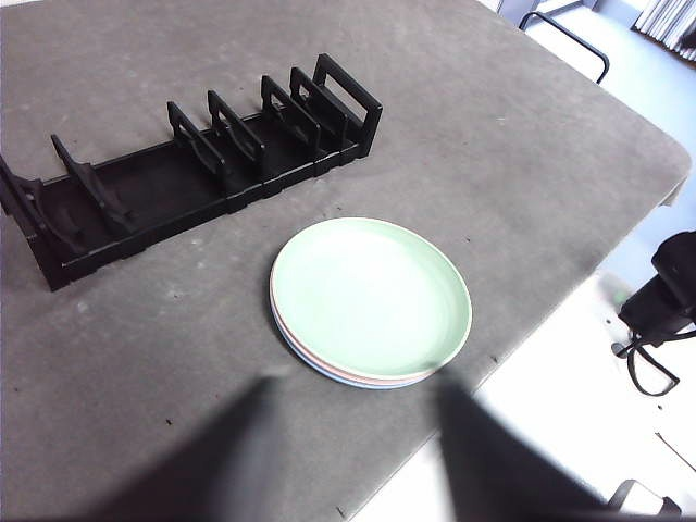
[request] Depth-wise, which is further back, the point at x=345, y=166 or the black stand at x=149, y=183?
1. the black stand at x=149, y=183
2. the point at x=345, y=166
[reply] 2.
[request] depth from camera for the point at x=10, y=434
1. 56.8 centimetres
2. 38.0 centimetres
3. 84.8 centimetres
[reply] 2.
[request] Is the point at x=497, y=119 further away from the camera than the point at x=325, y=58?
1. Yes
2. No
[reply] 1.
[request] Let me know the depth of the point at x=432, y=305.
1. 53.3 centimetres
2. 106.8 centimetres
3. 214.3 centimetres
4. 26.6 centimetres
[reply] 1.
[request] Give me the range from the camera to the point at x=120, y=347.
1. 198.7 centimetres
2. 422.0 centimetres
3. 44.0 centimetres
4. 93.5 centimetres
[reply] 3.
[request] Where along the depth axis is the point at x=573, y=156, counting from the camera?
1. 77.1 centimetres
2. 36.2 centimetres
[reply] 1.
